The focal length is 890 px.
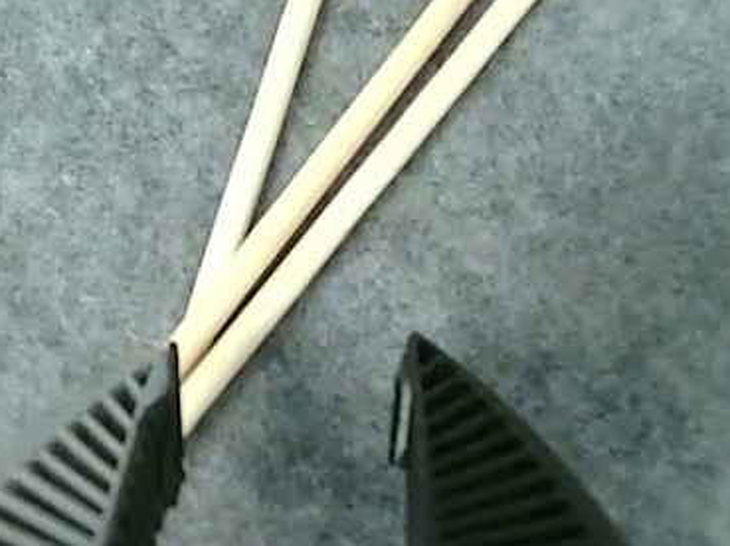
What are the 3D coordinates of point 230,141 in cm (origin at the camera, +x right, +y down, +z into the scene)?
(-2.4, -2.4, 15.9)

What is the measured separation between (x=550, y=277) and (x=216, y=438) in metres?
0.07

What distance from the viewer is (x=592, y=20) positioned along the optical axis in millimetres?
166

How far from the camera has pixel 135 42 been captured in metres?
0.16

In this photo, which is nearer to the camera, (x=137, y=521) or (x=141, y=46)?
(x=137, y=521)

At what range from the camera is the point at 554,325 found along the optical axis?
161 mm

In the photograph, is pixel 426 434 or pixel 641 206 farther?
pixel 641 206

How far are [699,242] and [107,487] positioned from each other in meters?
0.11

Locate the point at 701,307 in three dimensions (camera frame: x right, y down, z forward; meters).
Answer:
(0.058, 0.006, 0.162)

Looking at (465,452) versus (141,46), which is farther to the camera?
(141,46)

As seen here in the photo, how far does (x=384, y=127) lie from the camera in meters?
0.16

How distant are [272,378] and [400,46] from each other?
6.3 cm

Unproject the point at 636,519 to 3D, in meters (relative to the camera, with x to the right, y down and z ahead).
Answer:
(0.046, 0.042, 0.159)

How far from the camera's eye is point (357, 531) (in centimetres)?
15.6

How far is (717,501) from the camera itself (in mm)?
160

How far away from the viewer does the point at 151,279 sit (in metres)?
0.16

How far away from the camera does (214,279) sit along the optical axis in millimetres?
151

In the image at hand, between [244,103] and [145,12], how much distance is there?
0.03 meters

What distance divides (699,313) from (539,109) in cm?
4.5

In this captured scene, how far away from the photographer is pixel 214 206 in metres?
0.16
